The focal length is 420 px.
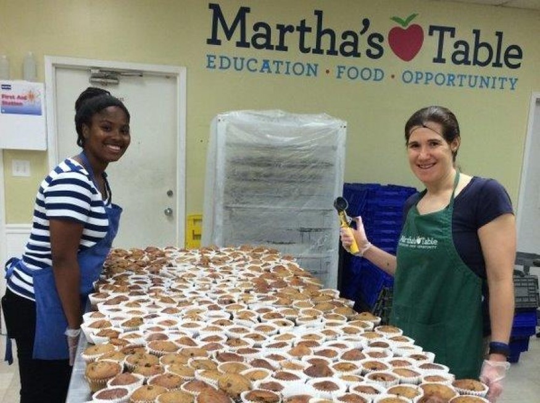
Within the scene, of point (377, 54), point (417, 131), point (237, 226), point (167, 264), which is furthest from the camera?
point (377, 54)

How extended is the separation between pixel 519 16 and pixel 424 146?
3544mm

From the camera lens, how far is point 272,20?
145 inches

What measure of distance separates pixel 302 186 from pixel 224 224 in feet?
2.18

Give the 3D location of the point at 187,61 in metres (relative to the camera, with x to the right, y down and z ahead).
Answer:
(-0.72, -1.21, 3.61)

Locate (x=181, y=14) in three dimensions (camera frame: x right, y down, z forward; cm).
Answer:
(-75, -159, 354)

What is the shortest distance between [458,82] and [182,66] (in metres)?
2.64

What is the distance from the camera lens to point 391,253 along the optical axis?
349 cm

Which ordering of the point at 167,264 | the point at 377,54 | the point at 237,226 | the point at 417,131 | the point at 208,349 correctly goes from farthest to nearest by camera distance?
the point at 377,54 > the point at 237,226 > the point at 167,264 > the point at 417,131 > the point at 208,349

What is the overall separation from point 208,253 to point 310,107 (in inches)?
81.0

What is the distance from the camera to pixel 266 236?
3230 millimetres

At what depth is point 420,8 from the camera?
3.91 m

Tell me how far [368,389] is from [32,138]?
11.0 feet

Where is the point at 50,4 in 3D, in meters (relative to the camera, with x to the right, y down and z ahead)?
(-1.76, -1.59, 3.35)

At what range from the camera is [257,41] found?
3.69m

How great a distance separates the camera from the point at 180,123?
3.66 metres

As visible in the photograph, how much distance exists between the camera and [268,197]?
3.23 meters

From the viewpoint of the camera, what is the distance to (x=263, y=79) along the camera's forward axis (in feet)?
12.3

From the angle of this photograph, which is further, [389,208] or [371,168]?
[371,168]

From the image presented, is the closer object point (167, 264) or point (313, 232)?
point (167, 264)

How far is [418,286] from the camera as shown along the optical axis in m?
1.52

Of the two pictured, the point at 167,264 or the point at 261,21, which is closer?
the point at 167,264

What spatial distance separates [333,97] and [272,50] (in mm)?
703
